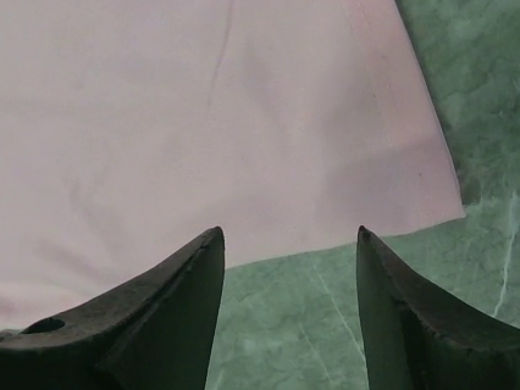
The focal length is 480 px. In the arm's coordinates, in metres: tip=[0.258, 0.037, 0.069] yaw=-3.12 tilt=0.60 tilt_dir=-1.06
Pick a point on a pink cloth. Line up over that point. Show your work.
Pink cloth: pixel (142, 70)
Spot straight below the gripper: (339, 179)
Error right in the image ≈ -0.091 m
Error up in the image ≈ 0.043 m
Image right, in the arm's axes = (cos(yaw), sin(yaw)) = (cos(-3.12), sin(-3.12)) = (-1.000, -0.022)
Image up, in the arm's axes = (-sin(yaw), cos(yaw)) = (0.022, -1.000)
Move = error right × image right + error up × image up = -0.091 × (-1.000, -0.022) + 0.043 × (0.022, -1.000) = (0.092, -0.041) m
New position = tip + move = (0.258, 0.037) + (0.092, -0.041) = (0.350, -0.004) m
Length of the move = √(0.092² + (-0.041)²) = 0.101 m
Lined up already (within 0.02 m)? 0.101 ≥ 0.02, so no
